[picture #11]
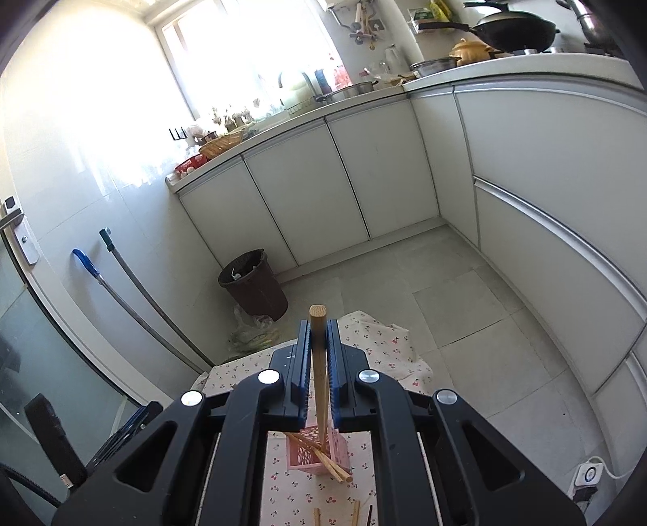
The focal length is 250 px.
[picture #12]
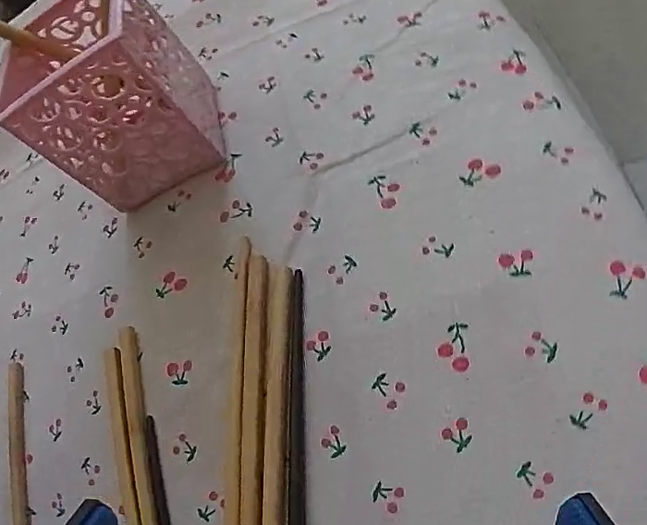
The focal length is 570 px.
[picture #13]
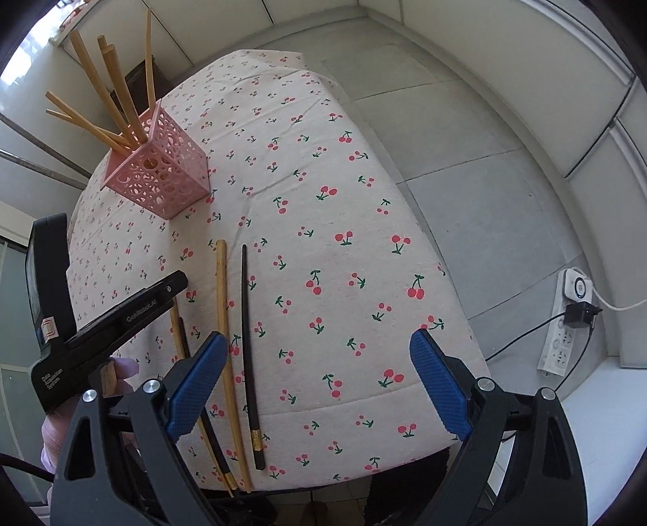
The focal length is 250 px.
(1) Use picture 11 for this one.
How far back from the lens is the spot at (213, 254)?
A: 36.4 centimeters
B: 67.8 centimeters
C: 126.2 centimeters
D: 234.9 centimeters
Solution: C
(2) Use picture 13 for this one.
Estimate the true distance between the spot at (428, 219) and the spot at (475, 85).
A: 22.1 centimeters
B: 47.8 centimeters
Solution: B
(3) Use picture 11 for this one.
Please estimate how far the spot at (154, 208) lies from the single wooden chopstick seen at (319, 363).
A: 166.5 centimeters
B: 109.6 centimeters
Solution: B
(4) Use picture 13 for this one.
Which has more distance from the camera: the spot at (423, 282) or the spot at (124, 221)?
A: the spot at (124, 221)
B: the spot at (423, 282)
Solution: A
